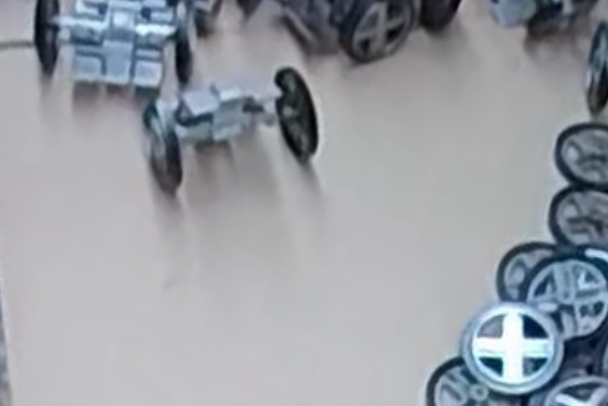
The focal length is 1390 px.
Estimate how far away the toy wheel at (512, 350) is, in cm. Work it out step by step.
Edge pixels: (459, 350), (564, 350)
True size ≈ 2.9 cm
Apparent size = 564 − 459 = 105 px
Distance = focal length × true size / apparent size = 1390 × 2.9 / 105 = 38.4 cm
